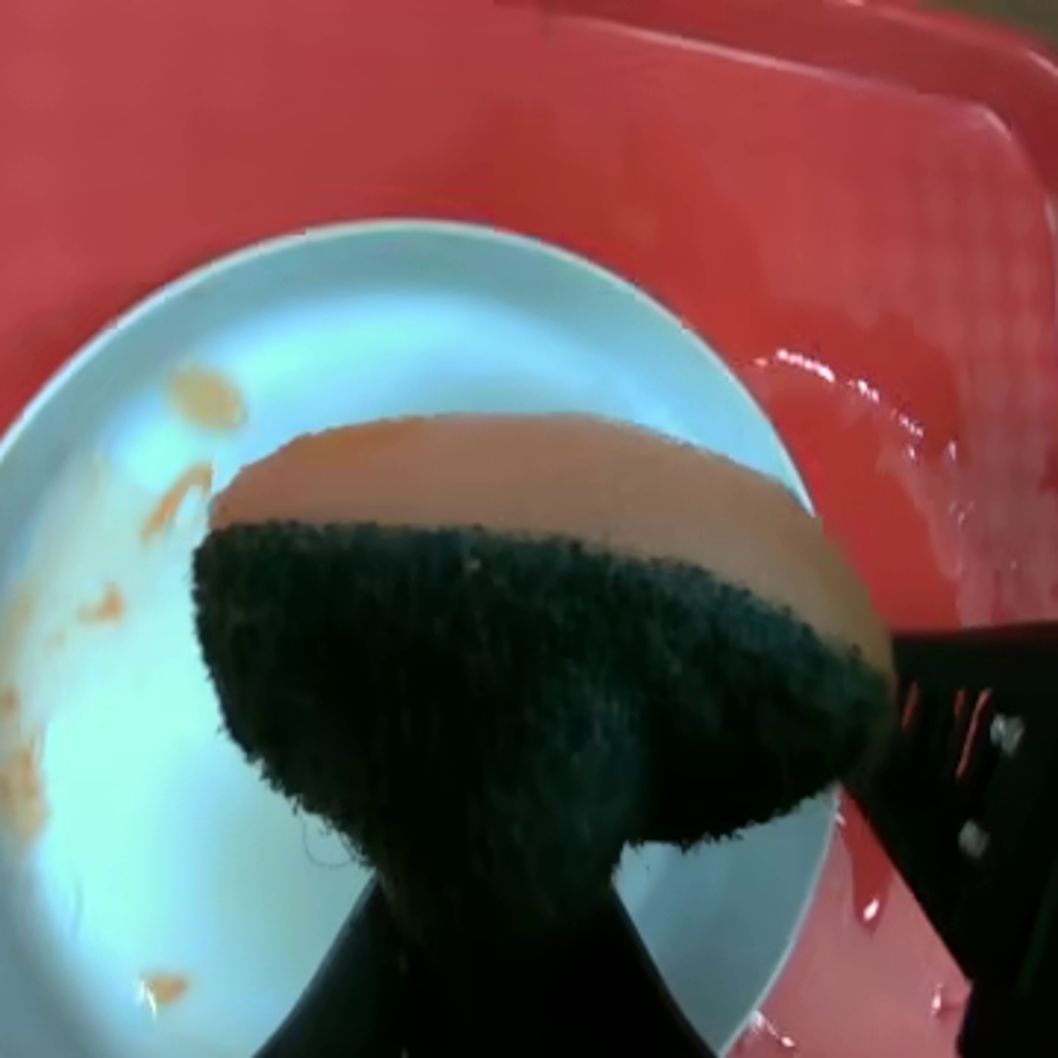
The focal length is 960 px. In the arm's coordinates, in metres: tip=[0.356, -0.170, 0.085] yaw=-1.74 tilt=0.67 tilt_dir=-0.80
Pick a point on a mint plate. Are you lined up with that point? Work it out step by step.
Mint plate: pixel (116, 768)
Spot straight below the gripper: (276, 740)
Error right in the picture ≈ -0.029 m
Error up in the picture ≈ -0.003 m
Picture right, in the arm's axes = (cos(yaw), sin(yaw)) = (cos(-1.74), sin(-1.74)) = (-0.168, -0.986)
Picture up, in the arm's axes = (-sin(yaw), cos(yaw)) = (0.986, -0.168)
Move = error right × picture right + error up × picture up = -0.029 × (-0.168, -0.986) + (-0.003) × (0.986, -0.168) = (0.002, 0.029) m
Target = tip + move = (0.356, -0.170) + (0.002, 0.029) = (0.358, -0.141) m
Distance to move = √(0.002² + 0.029²) = 0.029 m
Lined up (within 0.02 m)? 0.029 ≥ 0.02, so no
